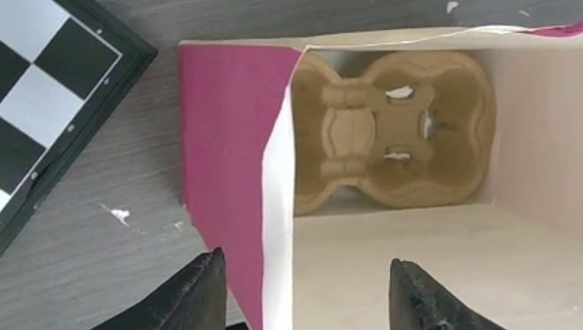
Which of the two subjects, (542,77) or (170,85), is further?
(170,85)

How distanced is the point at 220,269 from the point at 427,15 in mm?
366

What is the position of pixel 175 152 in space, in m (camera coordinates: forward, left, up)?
(0.417, 0.077, 0.008)

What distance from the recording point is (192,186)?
361mm

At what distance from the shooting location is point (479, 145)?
436mm

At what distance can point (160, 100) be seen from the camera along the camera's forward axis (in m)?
0.41

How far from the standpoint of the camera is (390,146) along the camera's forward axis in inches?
17.18

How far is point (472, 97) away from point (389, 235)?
0.385 feet

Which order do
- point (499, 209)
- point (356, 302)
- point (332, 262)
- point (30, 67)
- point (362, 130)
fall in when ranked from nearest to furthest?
point (356, 302) < point (332, 262) < point (30, 67) < point (362, 130) < point (499, 209)

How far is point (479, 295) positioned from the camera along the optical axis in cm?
29.2

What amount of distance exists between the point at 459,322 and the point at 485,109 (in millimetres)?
354

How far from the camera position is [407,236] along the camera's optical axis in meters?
0.39

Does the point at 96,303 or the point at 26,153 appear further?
the point at 96,303

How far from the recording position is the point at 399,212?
0.43 m

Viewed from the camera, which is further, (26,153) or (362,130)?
(362,130)

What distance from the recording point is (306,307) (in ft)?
0.93

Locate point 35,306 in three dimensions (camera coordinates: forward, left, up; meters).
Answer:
(0.404, 0.167, -0.093)

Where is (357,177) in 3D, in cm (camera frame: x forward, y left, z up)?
(42.0, -4.6, -0.9)

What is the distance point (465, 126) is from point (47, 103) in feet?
0.90

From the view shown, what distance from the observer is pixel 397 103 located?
16.59 inches

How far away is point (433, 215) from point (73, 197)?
9.47 inches

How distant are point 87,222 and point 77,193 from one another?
0.78 inches

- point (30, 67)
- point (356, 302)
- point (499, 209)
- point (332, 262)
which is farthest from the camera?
point (499, 209)
